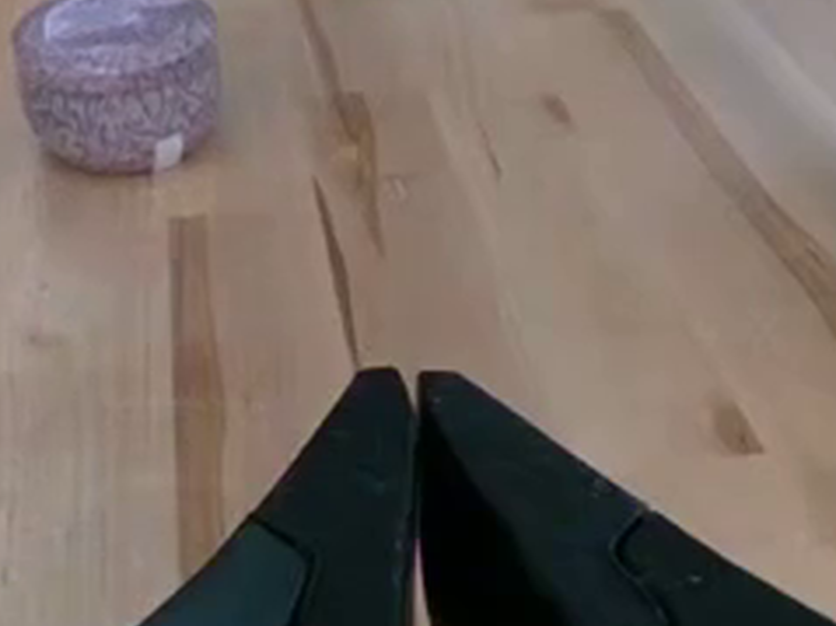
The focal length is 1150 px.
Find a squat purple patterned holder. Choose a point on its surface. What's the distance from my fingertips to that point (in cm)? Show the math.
Where the fingertips would meet: pixel (430, 440), depth: about 10.9 cm
Squat purple patterned holder: pixel (124, 40), depth: about 33.6 cm
Forward = object depth - fingertip depth = 33.6 - 10.9 = 22.7 cm
Right of the fingertips: about -6.8 cm
Down from the fingertips: about -7.9 cm
Straight-line distance = sqrt(forward^2 + right^2 + down^2) = sqrt(22.7^2 + (-6.8)^2 + (-7.9)^2) = 25.0 cm
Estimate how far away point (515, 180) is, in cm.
34.3
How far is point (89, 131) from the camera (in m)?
0.336
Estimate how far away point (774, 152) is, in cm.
35.2
